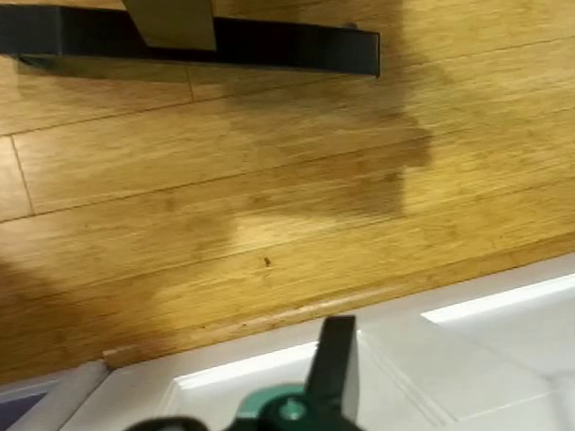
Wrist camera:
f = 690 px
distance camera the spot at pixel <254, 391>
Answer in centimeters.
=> That's 90.4 centimeters.
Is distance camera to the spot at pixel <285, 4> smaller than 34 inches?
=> No
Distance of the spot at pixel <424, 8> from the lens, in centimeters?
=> Roughly 131.9 centimeters from the viewpoint.
